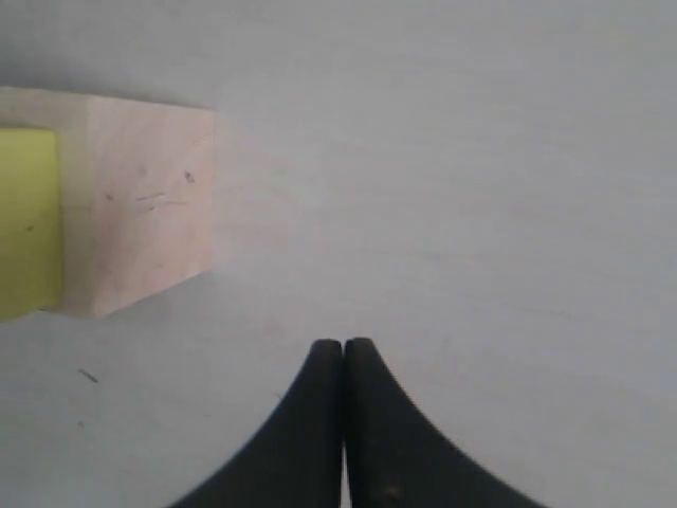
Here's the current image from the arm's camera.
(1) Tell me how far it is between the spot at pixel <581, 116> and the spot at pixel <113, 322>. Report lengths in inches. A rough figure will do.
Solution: 10 inches
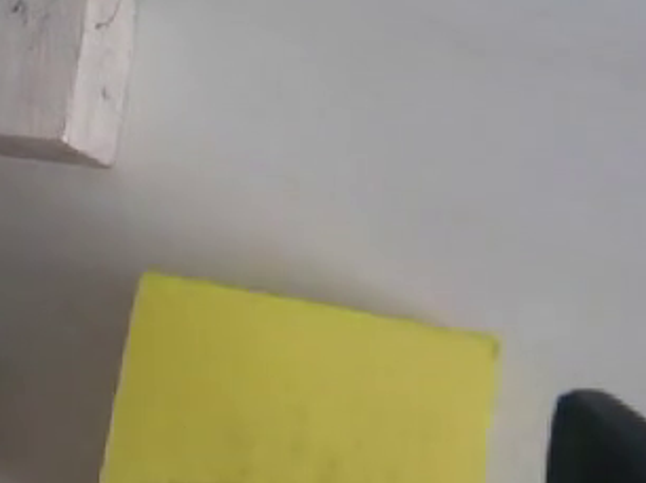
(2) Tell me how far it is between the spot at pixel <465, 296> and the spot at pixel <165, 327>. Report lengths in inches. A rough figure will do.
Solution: 3 inches
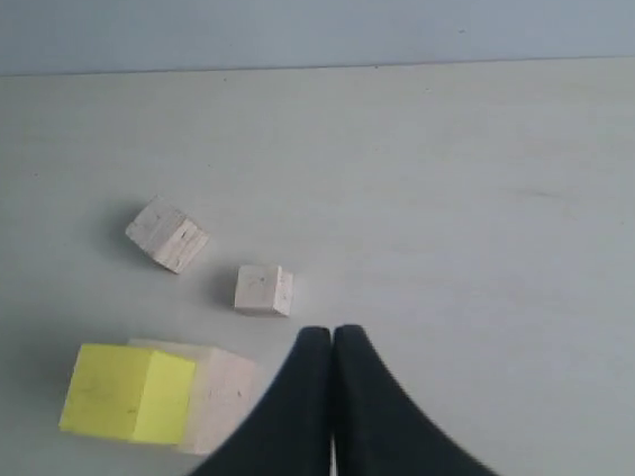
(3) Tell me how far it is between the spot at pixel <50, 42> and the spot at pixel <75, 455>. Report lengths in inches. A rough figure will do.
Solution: 18 inches
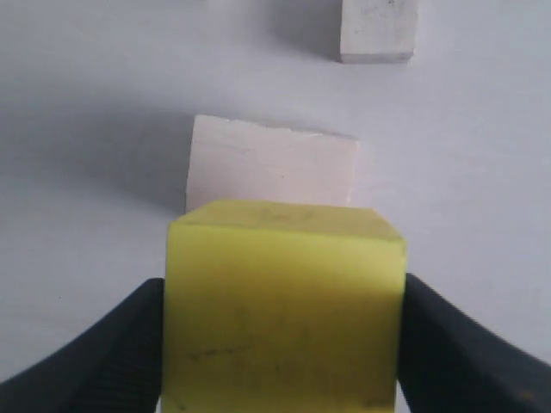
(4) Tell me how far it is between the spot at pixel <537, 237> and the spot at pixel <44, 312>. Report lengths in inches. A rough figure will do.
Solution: 14 inches
